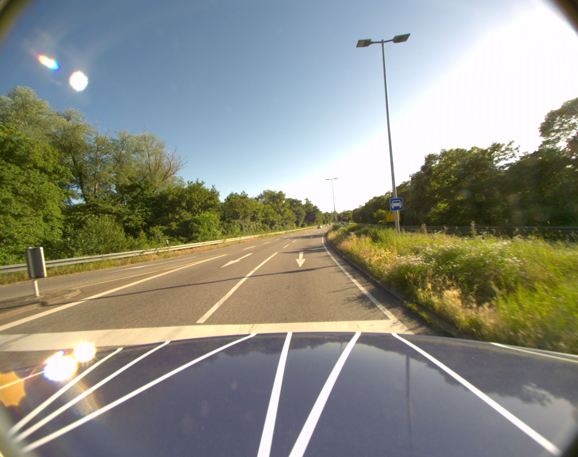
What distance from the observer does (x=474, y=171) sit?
65.3ft

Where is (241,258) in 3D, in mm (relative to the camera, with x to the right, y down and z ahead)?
(-2861, 1632, 11965)

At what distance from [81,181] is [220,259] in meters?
26.8

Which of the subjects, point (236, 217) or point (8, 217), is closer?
point (8, 217)

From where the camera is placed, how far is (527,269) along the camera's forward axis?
3.63 m

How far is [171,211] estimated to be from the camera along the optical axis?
2930cm

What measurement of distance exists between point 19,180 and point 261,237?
25.0m

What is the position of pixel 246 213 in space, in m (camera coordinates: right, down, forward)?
(-7.78, -3.05, 35.80)

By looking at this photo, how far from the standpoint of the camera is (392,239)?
8405 millimetres

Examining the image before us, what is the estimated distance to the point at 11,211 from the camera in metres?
12.3

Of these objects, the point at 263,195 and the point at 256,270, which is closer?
the point at 256,270

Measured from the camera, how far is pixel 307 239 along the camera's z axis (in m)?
26.1

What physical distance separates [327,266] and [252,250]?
949cm

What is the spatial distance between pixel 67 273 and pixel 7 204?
25.0 feet

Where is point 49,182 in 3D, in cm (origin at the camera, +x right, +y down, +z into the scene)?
(-1952, -391, 1646)

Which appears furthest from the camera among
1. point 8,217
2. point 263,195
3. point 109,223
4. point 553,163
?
point 263,195

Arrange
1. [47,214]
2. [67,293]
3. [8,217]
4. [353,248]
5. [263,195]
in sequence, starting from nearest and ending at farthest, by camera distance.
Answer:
[67,293] → [353,248] → [8,217] → [47,214] → [263,195]

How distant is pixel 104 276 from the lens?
369 inches

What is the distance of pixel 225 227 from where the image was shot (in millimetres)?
33341

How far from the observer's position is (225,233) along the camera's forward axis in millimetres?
30895

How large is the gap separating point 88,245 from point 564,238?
3234 cm

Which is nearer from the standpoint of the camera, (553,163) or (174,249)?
(174,249)

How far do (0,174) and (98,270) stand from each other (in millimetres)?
7809
